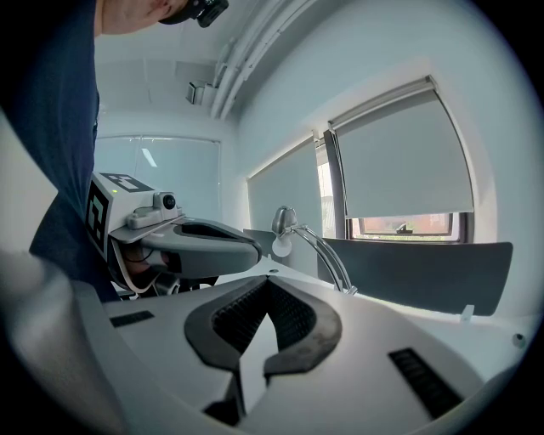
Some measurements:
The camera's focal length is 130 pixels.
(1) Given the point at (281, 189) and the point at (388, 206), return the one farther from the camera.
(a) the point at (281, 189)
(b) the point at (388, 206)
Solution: a
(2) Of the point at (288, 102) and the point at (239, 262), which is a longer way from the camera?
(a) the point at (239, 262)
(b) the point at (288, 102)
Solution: b
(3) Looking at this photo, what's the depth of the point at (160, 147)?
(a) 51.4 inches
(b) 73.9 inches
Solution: a
